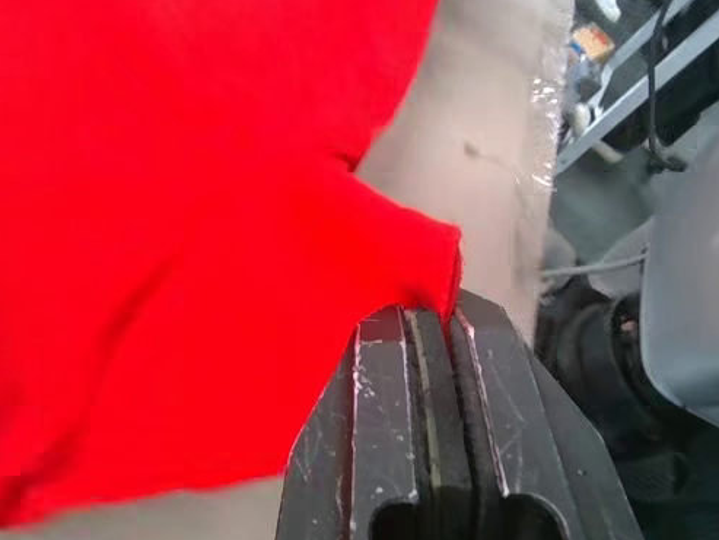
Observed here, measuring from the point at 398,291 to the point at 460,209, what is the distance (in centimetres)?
17.1

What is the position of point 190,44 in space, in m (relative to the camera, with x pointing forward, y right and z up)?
(0.196, -0.057, 0.076)

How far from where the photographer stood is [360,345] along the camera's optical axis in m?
0.07

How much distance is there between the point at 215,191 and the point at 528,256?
0.15 meters

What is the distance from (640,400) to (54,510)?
0.796ft

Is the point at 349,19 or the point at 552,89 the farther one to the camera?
the point at 552,89

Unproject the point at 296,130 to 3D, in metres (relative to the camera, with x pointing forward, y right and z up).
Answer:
(0.195, -0.021, 0.047)

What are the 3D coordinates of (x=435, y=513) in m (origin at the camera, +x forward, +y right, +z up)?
(0.058, 0.008, -0.025)

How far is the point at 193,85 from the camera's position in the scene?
0.19 m

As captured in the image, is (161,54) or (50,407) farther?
(161,54)

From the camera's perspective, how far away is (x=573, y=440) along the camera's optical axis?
0.197 feet

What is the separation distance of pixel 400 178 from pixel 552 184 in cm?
9.7

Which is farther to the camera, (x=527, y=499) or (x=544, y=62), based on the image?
(x=544, y=62)

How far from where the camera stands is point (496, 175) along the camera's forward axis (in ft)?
0.93

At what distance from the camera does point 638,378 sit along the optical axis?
26.1 centimetres

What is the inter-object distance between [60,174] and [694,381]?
21.6 cm

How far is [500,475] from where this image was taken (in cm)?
5.6

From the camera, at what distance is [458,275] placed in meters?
0.09

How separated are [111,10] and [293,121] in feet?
0.22

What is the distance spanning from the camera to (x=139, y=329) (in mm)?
147

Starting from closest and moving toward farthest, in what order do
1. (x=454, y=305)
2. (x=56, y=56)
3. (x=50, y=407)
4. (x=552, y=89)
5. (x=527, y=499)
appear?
(x=527, y=499) → (x=454, y=305) → (x=50, y=407) → (x=56, y=56) → (x=552, y=89)

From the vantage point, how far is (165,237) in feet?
0.52

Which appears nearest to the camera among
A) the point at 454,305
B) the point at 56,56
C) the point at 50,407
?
the point at 454,305
